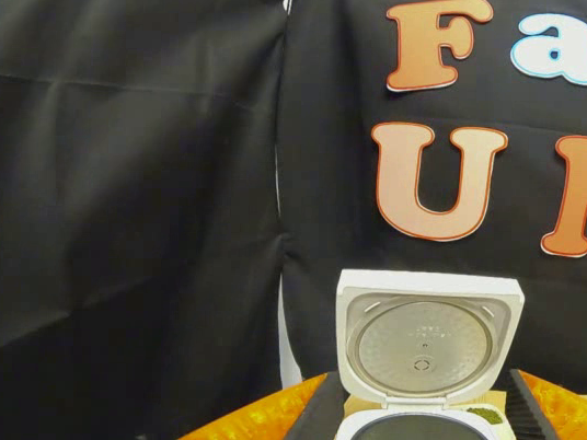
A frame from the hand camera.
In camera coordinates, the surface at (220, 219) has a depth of 83.8 centimeters.
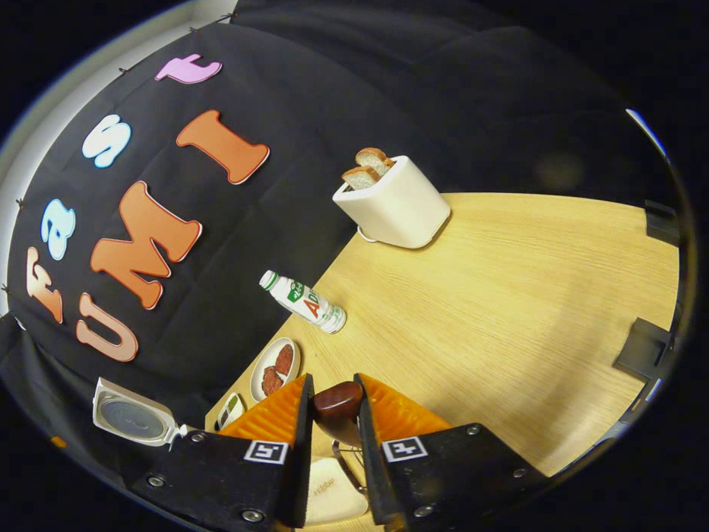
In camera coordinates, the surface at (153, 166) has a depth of 48.6 centimeters.
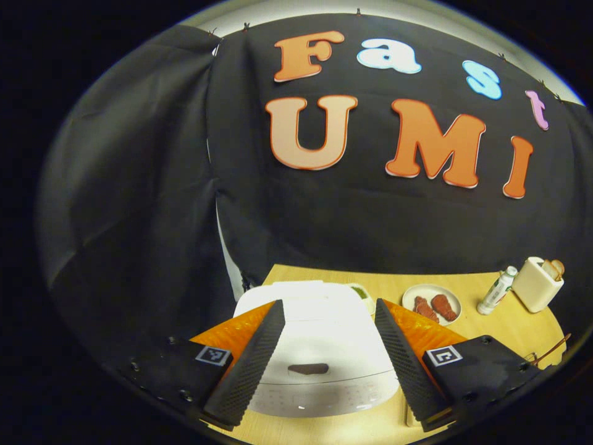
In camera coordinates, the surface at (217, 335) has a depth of 9.5 centimeters.
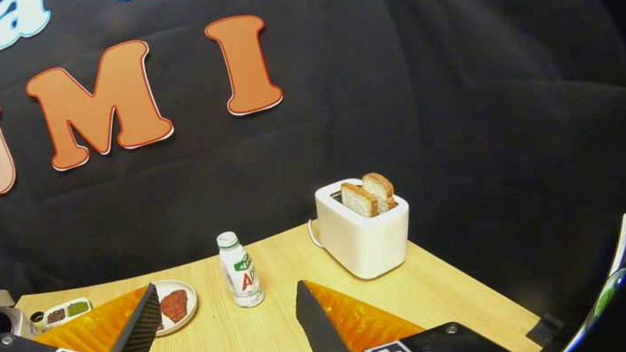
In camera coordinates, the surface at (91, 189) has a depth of 61.0 centimeters.
